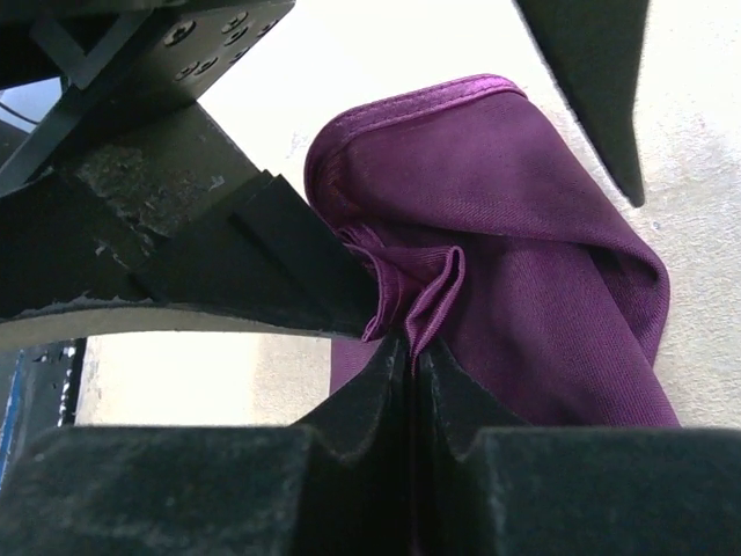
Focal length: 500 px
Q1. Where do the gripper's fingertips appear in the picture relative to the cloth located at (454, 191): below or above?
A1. below

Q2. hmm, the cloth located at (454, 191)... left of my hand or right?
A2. right

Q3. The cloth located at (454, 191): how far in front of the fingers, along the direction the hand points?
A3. around 0.022 m

